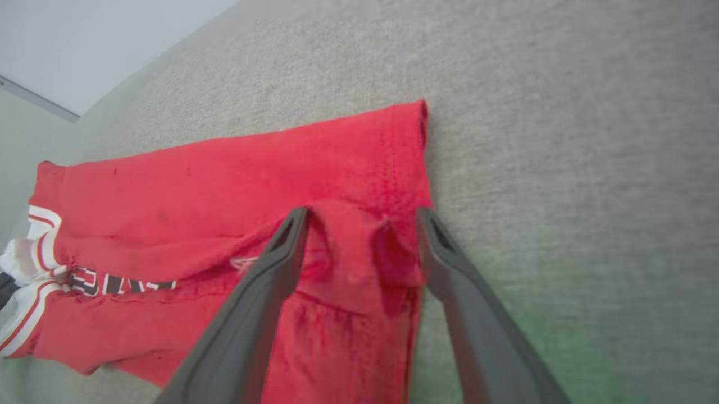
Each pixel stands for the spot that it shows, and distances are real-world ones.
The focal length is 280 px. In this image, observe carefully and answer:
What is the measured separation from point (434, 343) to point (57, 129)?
1.265m

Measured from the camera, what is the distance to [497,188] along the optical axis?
0.100 metres

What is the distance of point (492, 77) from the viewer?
0.383ft

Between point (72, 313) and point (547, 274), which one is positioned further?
point (72, 313)

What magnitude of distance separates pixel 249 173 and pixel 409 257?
100 mm

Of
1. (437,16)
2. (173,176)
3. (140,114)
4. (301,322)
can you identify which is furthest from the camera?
(140,114)

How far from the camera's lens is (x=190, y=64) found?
11.19 inches

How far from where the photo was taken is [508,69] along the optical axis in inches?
4.53

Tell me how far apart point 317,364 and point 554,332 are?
0.272ft

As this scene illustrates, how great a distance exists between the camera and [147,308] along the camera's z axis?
6.30 inches

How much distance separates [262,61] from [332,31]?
0.062m

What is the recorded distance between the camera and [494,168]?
4.07 inches

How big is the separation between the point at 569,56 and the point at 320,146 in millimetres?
110

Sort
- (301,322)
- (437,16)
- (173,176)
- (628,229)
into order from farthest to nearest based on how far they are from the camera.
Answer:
1. (173,176)
2. (437,16)
3. (301,322)
4. (628,229)

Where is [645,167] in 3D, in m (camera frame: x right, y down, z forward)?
(0.092, -0.010, 0.083)

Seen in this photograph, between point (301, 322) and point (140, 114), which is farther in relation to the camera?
point (140, 114)

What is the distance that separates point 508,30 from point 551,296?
0.376 feet

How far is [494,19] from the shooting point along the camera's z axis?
12.8 cm

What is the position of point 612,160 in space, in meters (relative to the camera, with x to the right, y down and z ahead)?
(0.085, -0.012, 0.088)

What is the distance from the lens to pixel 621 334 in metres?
0.074

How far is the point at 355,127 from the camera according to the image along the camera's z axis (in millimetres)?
125

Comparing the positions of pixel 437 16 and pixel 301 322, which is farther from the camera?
pixel 437 16

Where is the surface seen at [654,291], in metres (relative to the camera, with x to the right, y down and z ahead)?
(0.085, 0.027, 0.073)
